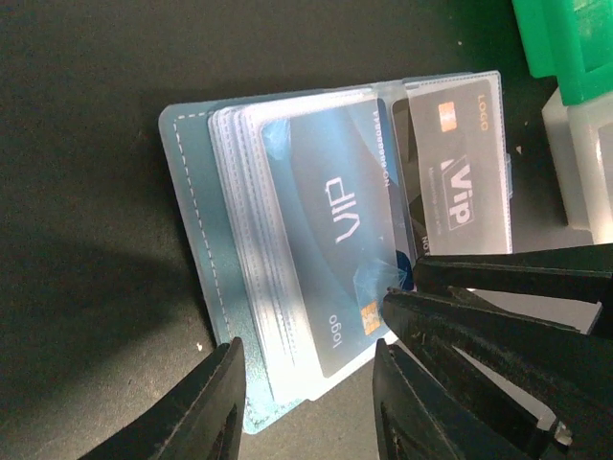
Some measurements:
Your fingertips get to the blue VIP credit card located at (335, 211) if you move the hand 0.3 in to the right, 1.0 in up and 1.6 in forward.
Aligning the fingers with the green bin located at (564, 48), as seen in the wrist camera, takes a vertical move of 2.9 in up.
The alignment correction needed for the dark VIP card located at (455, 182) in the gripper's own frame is 2.4 in to the right and 0.9 in up.
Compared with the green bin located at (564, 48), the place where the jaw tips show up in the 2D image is lower.
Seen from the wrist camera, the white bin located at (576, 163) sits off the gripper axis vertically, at 0.4 in up.
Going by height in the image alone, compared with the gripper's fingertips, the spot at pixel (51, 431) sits lower.
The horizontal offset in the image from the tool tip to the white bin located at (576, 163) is 6.4 in to the right.
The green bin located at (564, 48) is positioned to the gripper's right.
